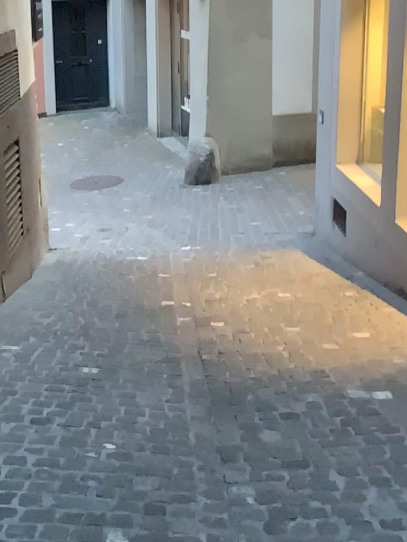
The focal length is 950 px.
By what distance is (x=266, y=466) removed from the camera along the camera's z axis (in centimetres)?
350

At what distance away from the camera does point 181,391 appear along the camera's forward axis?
14.4ft

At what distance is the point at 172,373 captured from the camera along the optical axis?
4668 millimetres

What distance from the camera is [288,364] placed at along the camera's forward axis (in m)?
4.81

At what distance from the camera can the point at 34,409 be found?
3.99 metres

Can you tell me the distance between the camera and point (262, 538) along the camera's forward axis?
2.94 meters
